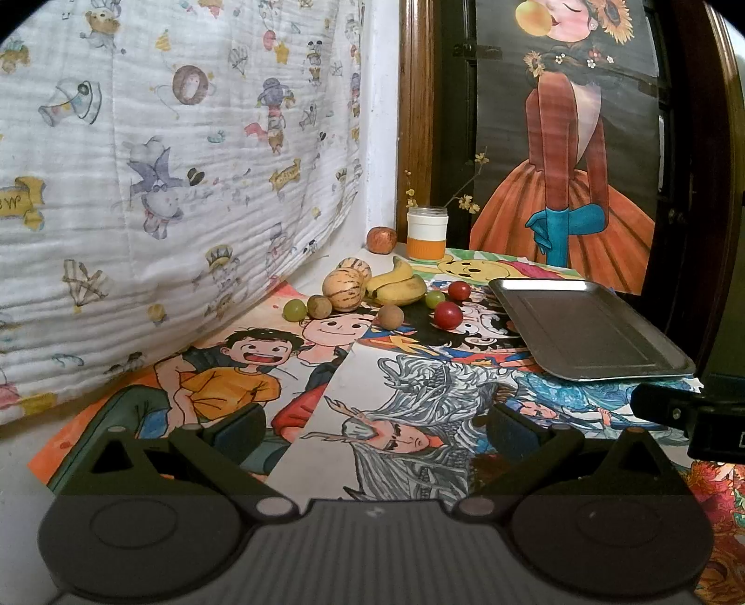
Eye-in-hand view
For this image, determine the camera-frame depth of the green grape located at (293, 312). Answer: Roughly 37.4 centimetres.
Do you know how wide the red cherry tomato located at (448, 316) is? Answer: Roughly 3.3 centimetres.
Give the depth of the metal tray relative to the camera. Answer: Roughly 36.9 centimetres.
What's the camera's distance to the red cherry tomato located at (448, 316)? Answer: Roughly 36.7 centimetres.
